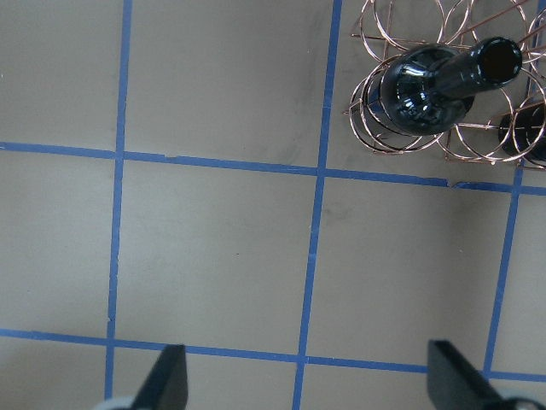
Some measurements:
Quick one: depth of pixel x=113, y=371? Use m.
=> Maybe 0.511 metres.
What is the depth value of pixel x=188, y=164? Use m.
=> I'd estimate 0.480 metres.
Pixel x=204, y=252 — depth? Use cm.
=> Approximately 49.2 centimetres.
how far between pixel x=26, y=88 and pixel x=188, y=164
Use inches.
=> Close to 8.3 inches.
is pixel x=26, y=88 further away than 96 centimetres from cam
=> no
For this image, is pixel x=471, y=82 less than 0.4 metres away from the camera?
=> yes
